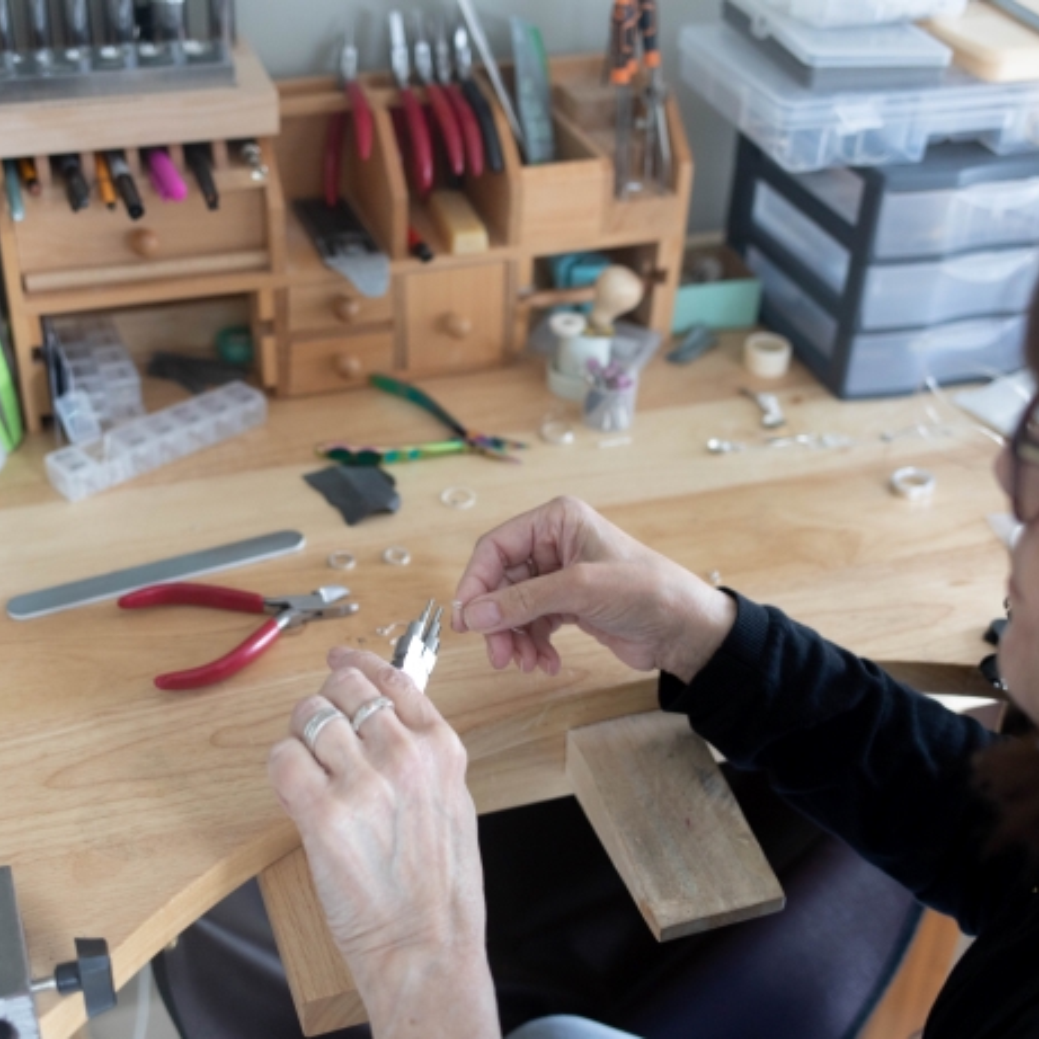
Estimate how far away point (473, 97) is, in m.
1.27
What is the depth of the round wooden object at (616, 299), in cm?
132.3
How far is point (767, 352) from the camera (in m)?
1.35
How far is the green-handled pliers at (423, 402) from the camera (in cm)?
121.3
